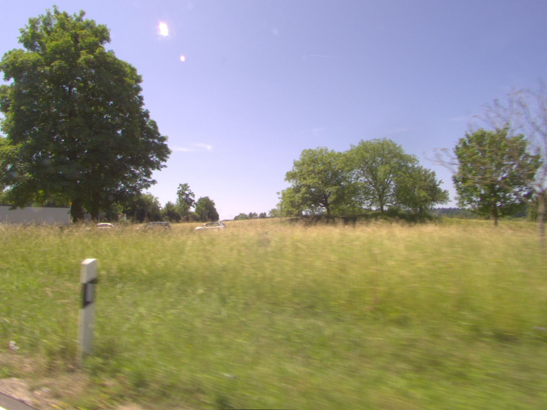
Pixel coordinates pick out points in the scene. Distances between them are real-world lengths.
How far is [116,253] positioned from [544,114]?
1282 centimetres

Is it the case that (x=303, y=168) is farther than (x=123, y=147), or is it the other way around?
(x=303, y=168)

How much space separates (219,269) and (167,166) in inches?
935

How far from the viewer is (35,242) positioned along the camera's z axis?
31.8 ft

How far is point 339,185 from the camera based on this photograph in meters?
54.2

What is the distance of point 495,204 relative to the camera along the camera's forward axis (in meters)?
26.8

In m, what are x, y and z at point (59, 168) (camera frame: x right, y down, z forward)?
(-11.48, -1.86, 17.42)

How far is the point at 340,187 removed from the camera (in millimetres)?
51548

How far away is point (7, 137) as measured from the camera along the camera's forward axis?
2115 centimetres

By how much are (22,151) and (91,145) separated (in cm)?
364

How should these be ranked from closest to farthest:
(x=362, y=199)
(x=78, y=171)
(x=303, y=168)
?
(x=78, y=171) → (x=303, y=168) → (x=362, y=199)

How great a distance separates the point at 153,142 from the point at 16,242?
18.1 m

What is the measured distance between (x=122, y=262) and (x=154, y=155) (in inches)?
886

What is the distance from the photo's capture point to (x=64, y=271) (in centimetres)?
768

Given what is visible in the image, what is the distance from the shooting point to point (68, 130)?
18863mm

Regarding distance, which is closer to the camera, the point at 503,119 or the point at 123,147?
the point at 503,119

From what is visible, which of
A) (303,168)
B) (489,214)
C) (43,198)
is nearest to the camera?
(43,198)

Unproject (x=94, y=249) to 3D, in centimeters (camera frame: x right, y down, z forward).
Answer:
(-467, 113, 846)

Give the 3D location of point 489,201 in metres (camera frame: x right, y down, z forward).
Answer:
(15.87, -0.23, 25.70)

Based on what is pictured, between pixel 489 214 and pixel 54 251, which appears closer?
pixel 54 251

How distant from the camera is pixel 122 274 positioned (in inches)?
274

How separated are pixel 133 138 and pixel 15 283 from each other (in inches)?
741

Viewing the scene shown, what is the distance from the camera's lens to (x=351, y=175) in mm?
55416
